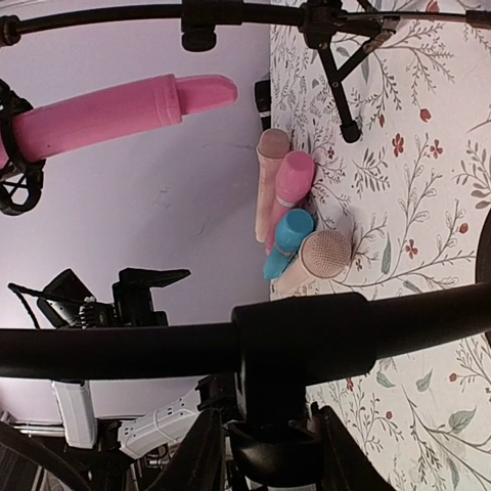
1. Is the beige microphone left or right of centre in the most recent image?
right
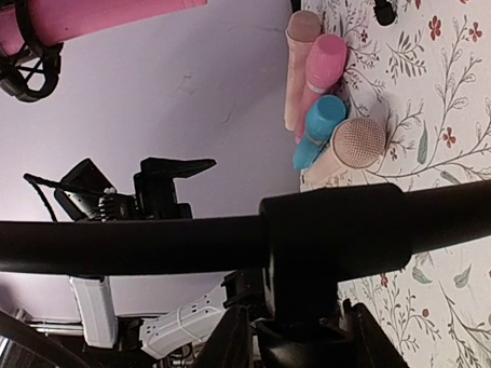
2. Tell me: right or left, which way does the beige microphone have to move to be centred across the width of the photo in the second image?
left
